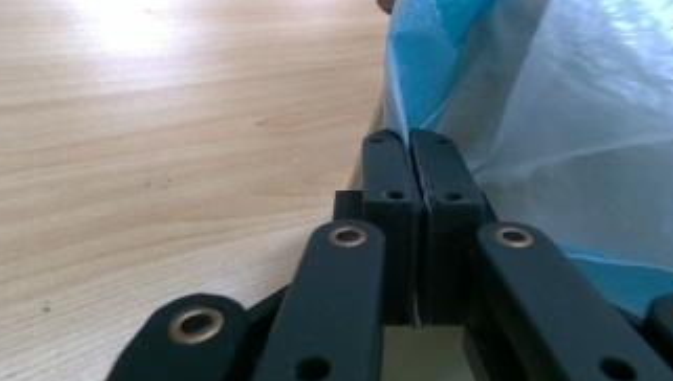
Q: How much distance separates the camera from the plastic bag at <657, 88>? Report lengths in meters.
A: Maybe 0.10m.
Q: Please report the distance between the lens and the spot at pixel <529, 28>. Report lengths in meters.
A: Maybe 0.12m.
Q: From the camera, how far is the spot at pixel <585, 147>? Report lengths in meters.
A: Estimated at 0.11m.
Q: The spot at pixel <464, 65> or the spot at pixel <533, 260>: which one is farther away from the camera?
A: I'd go with the spot at pixel <464, 65>.
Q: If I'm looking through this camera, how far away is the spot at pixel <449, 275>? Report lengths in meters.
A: The spot at pixel <449, 275> sits about 0.09m away.
